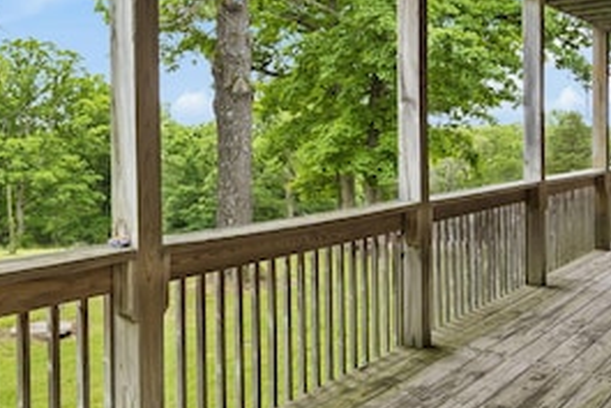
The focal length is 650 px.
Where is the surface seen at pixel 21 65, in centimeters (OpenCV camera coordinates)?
(-636, -312, 1339)

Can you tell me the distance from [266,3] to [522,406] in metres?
7.47

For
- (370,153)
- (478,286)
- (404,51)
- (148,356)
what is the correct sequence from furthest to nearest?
(370,153) > (478,286) > (404,51) > (148,356)

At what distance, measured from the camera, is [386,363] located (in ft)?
13.3

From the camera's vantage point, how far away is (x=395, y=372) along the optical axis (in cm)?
389

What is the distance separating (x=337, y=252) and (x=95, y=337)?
3505 millimetres

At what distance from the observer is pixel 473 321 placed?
505 cm

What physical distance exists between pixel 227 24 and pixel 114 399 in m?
5.66

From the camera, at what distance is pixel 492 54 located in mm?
9540

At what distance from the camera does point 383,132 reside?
390 inches

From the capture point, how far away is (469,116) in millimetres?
10568

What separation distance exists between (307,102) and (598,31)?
3658mm

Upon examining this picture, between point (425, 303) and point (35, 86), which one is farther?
point (35, 86)

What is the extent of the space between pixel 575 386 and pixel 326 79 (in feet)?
20.2

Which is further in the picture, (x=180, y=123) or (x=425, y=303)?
(x=180, y=123)

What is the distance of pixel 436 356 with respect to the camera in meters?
4.22

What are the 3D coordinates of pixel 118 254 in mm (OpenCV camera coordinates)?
(-685, 185, 2288)

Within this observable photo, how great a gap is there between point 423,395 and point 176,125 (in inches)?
613

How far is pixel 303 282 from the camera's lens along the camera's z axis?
3561 millimetres

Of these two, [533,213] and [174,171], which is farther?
[174,171]

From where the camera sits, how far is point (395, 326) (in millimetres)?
4379

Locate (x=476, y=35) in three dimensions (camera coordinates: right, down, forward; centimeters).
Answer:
(213, -226, 919)

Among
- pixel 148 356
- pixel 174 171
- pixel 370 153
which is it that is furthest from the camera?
pixel 174 171
